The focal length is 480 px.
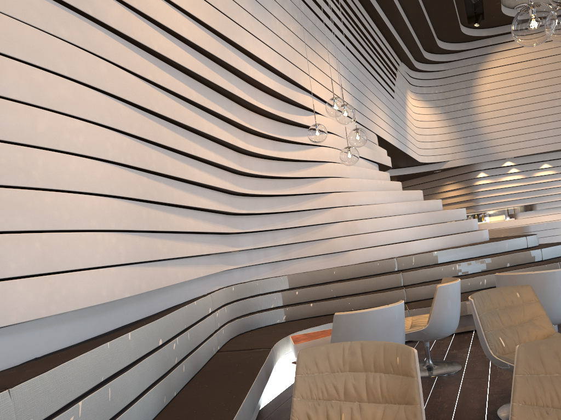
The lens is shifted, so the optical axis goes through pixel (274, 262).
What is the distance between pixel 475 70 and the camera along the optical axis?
12444 millimetres

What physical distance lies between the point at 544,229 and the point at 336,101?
10.9 meters

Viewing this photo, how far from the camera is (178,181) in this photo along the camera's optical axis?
337cm

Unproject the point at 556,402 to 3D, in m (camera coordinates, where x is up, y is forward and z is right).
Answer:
(-0.50, 1.73, 1.01)

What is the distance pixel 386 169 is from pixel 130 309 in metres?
6.63

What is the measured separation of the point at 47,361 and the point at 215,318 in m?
2.52

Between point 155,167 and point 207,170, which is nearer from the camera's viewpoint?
point 155,167

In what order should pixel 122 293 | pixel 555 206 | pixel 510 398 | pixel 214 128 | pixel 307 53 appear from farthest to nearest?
1. pixel 555 206
2. pixel 307 53
3. pixel 214 128
4. pixel 510 398
5. pixel 122 293

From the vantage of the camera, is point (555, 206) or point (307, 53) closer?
point (307, 53)

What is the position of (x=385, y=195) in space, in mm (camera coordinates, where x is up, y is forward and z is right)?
(905, 6545, 1505)

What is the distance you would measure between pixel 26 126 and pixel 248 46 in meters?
2.49

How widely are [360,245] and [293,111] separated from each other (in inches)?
72.8

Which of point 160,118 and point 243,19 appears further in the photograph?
point 243,19

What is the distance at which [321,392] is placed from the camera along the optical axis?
218 cm

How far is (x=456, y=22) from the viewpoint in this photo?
11.0 meters

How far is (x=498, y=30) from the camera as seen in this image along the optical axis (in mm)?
12049

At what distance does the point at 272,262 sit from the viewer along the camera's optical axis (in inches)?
220

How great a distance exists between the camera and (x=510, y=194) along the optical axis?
13245 mm

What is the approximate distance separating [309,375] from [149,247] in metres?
1.31

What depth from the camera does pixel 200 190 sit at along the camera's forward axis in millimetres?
3778

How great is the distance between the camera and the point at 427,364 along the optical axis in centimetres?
423

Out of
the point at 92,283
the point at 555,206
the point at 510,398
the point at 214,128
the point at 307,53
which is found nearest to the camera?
the point at 92,283

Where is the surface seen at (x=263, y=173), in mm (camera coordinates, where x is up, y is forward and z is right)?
(899, 4894, -112)
